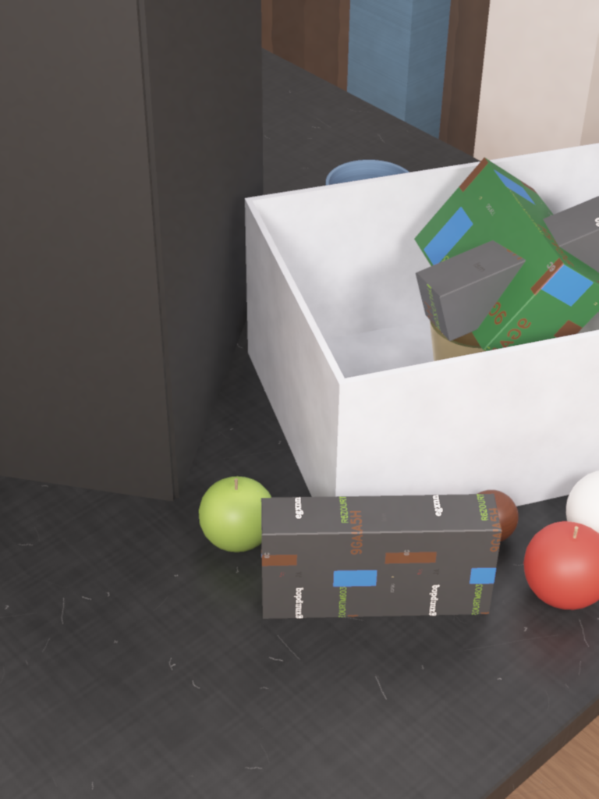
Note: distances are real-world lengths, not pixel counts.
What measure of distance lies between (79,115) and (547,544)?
45.9cm

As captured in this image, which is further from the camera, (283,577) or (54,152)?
(283,577)

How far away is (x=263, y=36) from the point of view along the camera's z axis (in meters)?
3.100

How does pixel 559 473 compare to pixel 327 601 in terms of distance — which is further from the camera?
pixel 559 473

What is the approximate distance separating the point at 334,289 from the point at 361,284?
27 mm

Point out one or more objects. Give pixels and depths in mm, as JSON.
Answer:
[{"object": "box", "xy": [519, 226], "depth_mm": 1088}]

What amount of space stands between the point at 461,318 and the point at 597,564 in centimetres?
22.5

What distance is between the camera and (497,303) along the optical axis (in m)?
1.078

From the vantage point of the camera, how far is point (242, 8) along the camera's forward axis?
110.4 cm

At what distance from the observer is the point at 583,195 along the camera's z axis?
1255mm

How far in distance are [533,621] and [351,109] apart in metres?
0.806

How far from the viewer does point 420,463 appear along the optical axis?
1.042m

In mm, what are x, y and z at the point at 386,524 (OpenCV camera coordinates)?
(63, 90, 964)

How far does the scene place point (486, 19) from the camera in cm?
256.0

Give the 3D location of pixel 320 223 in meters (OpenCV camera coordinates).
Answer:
(0.018, -0.156, 1.185)

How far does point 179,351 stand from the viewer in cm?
104.7

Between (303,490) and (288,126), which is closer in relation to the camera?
(303,490)

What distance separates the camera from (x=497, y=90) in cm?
250.7
